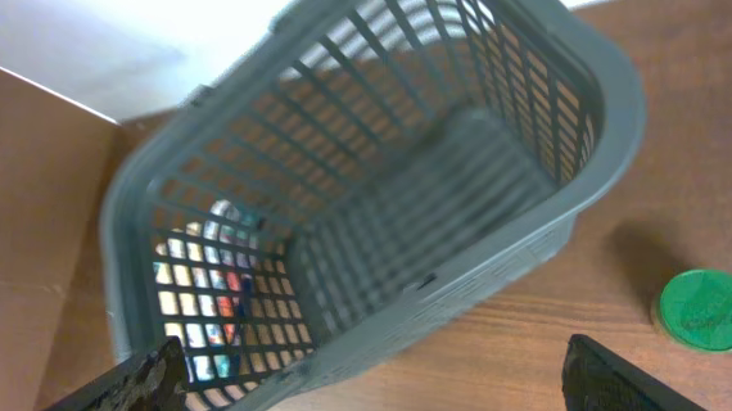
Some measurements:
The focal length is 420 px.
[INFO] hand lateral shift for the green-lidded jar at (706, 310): 26.5 cm right.
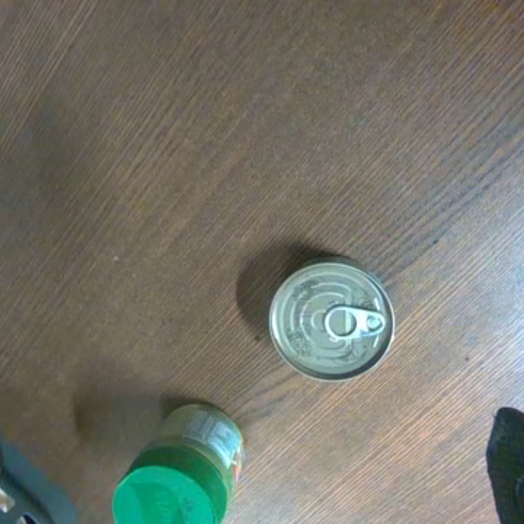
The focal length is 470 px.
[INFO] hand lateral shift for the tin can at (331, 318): 5.0 cm right.
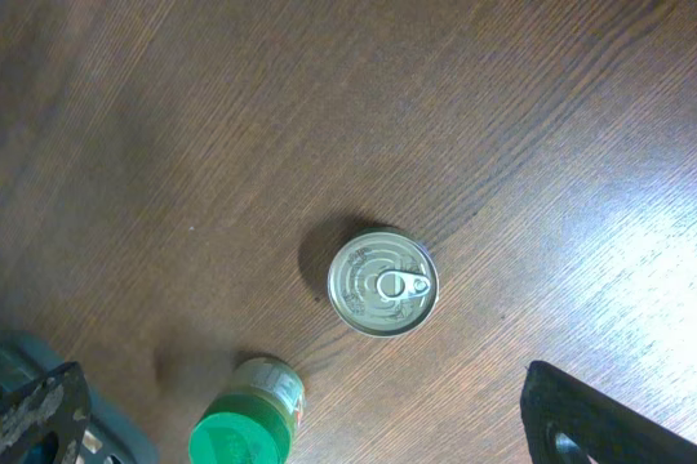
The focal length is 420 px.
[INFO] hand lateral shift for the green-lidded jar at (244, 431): 4.3 cm left.
